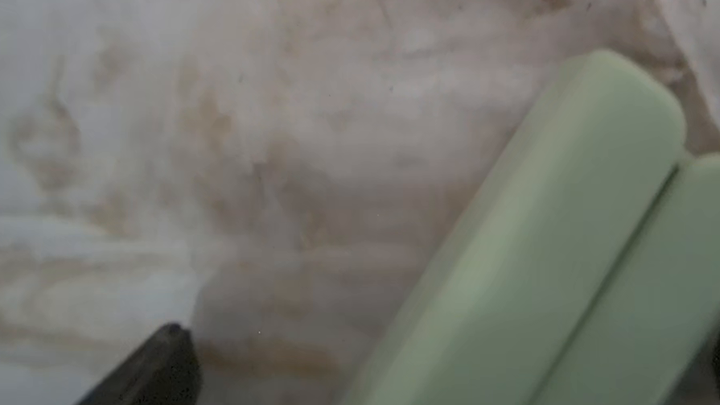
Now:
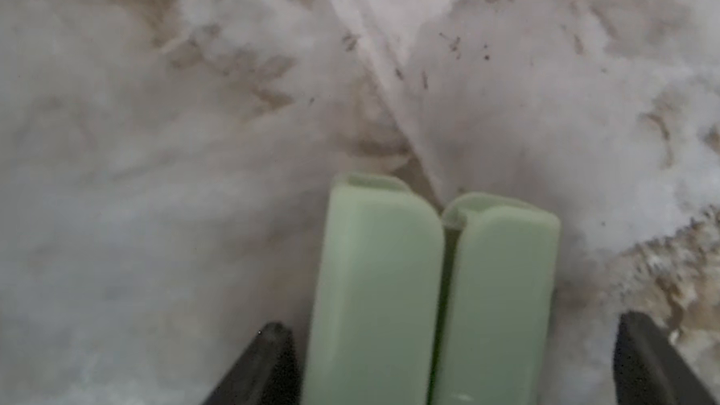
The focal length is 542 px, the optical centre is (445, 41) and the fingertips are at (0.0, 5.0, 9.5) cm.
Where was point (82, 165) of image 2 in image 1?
[380, 42]
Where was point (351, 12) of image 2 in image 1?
out of view
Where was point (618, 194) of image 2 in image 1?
out of view
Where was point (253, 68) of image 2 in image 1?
out of view
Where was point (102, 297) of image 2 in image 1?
[391, 164]
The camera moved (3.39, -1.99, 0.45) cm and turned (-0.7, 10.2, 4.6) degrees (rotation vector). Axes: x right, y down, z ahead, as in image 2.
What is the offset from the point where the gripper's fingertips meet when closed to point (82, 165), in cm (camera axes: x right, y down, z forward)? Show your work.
Match in image 1: (380, 42)
Lens distortion: small
With the camera's turn undone = (380, 42) rotated by (0.7, -10.2, -4.6) degrees = (279, 45)
Parallax in x = 279 - 82 = 197 px
Pixels from centre = 279 - 445 = -166 px
Depth = (focal length × move right - pixels from centre × move ahead) / parallax = (542 × 3.39 - (-166) × 0.45) / 197 = (1837.38 - (-74.7)) / 197 = 1912.08 / 197 = 9.7 cm
Right of the camera = (x - centre x) × depth / focal length = (82 - 445) × 9.7 / 542 = -6.5 cm
Down from the camera = (y - centre y) × depth / focal length = (165 - 41) × 9.7 / 542 = 2.2 cm
From the fingertips = (right, down, depth) - fingertips = (-6.5, 2.2, 9.7) - (0.0, 5.0, 9.5) = (-6.5, -2.8, 0.2) cm
Is that point where the fingertips would close? no
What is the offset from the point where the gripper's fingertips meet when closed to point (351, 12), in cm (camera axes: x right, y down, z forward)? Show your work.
Match in image 1: out of view, so can't triangulate
Estimated depth ≈ 10.7 cm
Right of the camera = (x - centre x) × depth / focal length = (351 - 445) × 10.7 / 542 = -1.9 cm
Down from the camera = (y - centre y) × depth / focal length = (12 - 41) × 10.7 / 542 = -0.6 cm
From the fingertips = (right, down, depth) - fingertips = (-1.9, -0.6, 10.7) - (0.0, 5.0, 9.5) = (-1.9, -5.6, 1.2) cm
Is that point where the fingertips would close? no
